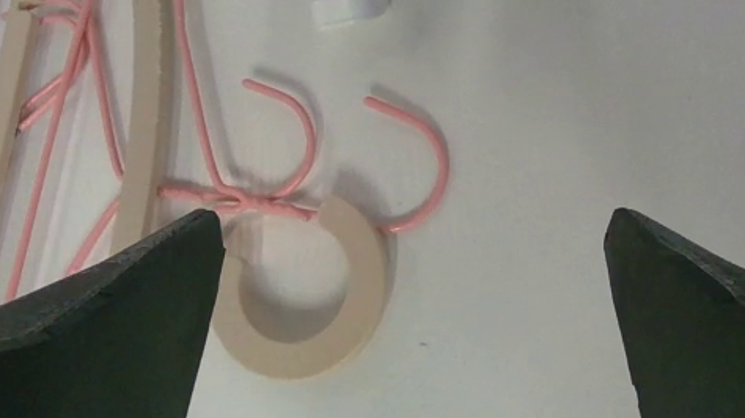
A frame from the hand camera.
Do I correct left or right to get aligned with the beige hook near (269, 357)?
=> Left
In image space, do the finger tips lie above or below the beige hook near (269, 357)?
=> Above
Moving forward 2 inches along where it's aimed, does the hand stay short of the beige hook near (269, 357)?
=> No
